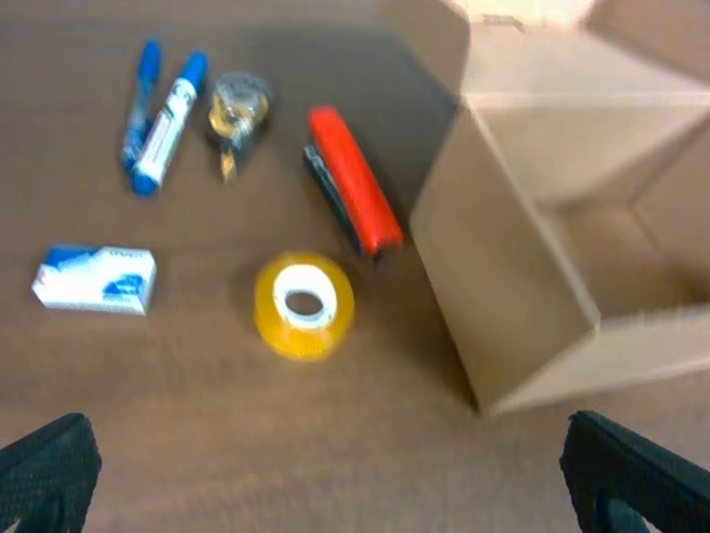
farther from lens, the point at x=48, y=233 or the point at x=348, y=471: the point at x=48, y=233
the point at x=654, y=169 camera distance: 14 inches
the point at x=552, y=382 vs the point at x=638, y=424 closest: the point at x=552, y=382
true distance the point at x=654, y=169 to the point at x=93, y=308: 15 inches
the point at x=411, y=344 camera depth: 11 inches
